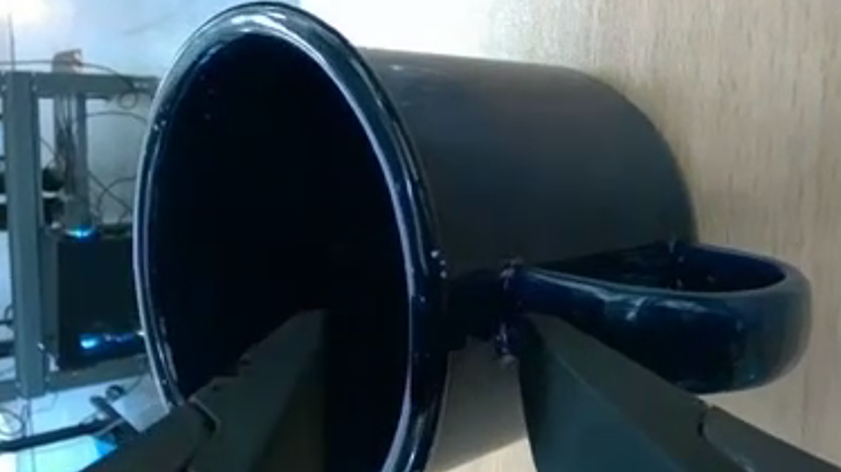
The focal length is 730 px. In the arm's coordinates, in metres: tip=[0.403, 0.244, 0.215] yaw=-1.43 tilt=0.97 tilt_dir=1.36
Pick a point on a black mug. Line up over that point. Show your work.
Black mug: pixel (525, 194)
Where the gripper would land: (439, 349)
Gap right in the picture ≈ -0.002 m
Gap up in the picture ≈ 0.022 m
Picture right, in the arm's axes = (cos(yaw), sin(yaw)) = (cos(-1.43), sin(-1.43)) = (0.140, -0.990)
Picture up, in the arm's axes = (-sin(yaw), cos(yaw)) = (0.990, 0.140)
Move = gap right × picture right + gap up × picture up = -0.002 × (0.140, -0.990) + 0.022 × (0.990, 0.140) = (0.021, 0.005) m
Target = tip + move = (0.403, 0.244) + (0.021, 0.005) = (0.424, 0.249) m
Distance to move = √(0.021² + 0.005²) = 0.022 m
Lined up to begin with (within 0.02 m)? 0.022 ≥ 0.02, so no
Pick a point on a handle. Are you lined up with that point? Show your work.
Handle: pixel (727, 306)
Where the gripper would land: (439, 349)
Gap right in the picture ≈ 0.031 m
Gap up in the picture ≈ 0.008 m
Picture right, in the arm's axes = (cos(yaw), sin(yaw)) = (cos(-1.43), sin(-1.43)) = (0.140, -0.990)
Picture up, in the arm's axes = (-sin(yaw), cos(yaw)) = (0.990, 0.140)
Move = gap right × picture right + gap up × picture up = 0.031 × (0.140, -0.990) + 0.008 × (0.990, 0.140) = (0.012, -0.030) m
Target = tip + move = (0.403, 0.244) + (0.012, -0.030) = (0.415, 0.214) m
Distance to move = √(0.012² + (-0.030)²) = 0.032 m
Lined up (within 0.02 m)? 0.032 ≥ 0.02, so no
